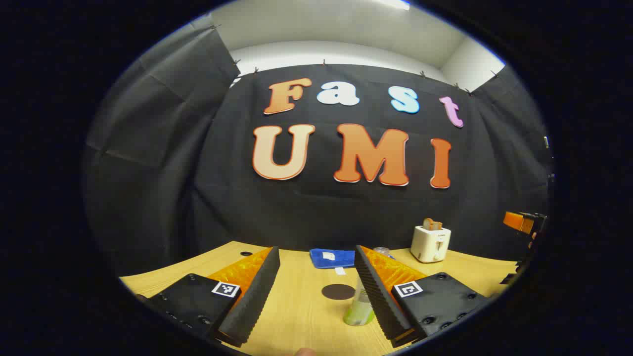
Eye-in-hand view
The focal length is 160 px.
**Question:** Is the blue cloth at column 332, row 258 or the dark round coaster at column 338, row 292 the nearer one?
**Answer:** dark round coaster

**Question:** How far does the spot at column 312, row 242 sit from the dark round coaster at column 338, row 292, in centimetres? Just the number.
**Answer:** 36.6

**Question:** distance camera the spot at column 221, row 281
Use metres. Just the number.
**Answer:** 0.068

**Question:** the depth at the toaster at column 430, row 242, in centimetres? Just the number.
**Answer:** 45.0

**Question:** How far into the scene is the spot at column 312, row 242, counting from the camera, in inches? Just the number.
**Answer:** 26.2

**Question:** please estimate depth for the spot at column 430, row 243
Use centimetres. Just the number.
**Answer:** 45.0

